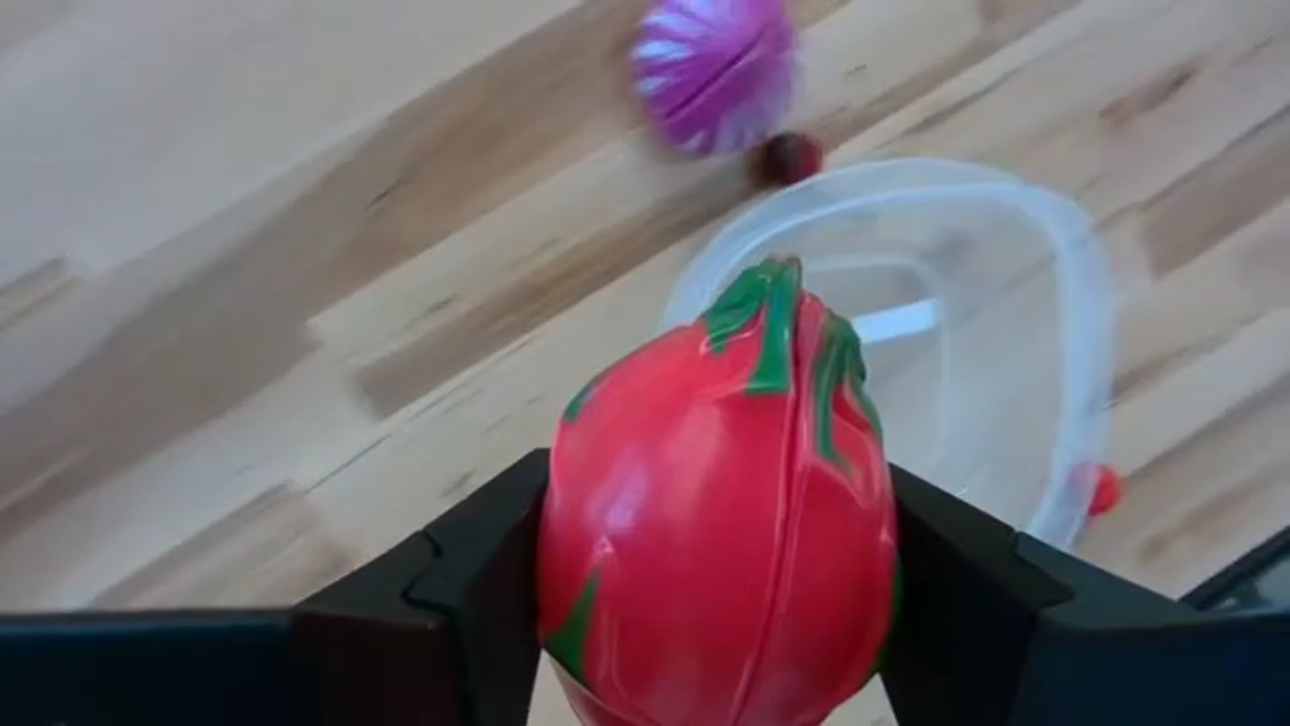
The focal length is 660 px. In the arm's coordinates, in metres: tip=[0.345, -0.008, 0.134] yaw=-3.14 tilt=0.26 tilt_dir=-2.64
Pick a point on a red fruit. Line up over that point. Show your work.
Red fruit: pixel (718, 537)
Spot straight below the gripper: (710, 482)
Error right in the image ~ -0.011 m
Error up in the image ~ 0.009 m (measured in the arm's xy plane; from this camera angle, the point appears below the landing spot)
Image right, in the arm's axes = (cos(yaw), sin(yaw)) = (cos(-3.14), sin(-3.14)) = (-1.000, -0.002)
Image up, in the arm's axes = (-sin(yaw), cos(yaw)) = (0.002, -1.000)
Move = error right * image right + error up * image up = -0.011 * (-1.000, -0.002) + 0.009 * (0.002, -1.000) = (0.011, -0.009) m
New position = tip + move = (0.345, -0.008) + (0.011, -0.009) = (0.356, -0.017) m
Distance to move = sqrt(0.011**2 + (-0.009)**2) = 0.014 m
Lined up to begin with (within 0.02 m)? 0.014 < 0.02, so yes
